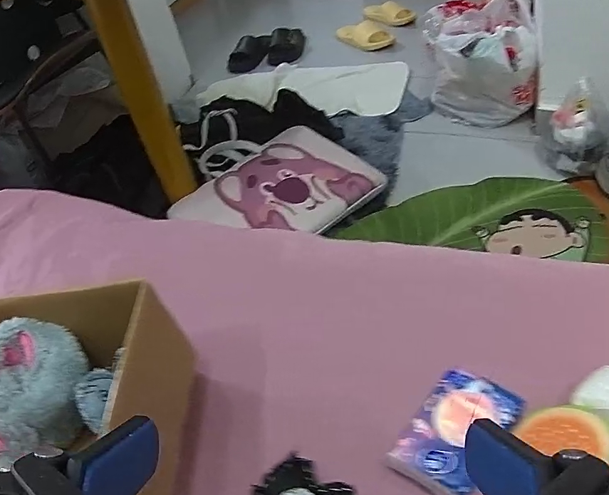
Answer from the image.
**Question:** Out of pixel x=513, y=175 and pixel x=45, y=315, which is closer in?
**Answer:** Pixel x=45, y=315.

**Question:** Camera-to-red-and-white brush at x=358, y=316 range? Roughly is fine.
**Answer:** No red-and-white brush in this image.

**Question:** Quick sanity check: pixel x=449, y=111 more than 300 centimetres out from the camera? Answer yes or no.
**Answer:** No.

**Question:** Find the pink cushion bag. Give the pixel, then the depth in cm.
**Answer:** x=294, y=181, 108 centimetres

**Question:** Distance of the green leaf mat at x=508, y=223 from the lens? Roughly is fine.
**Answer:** Roughly 102 centimetres.

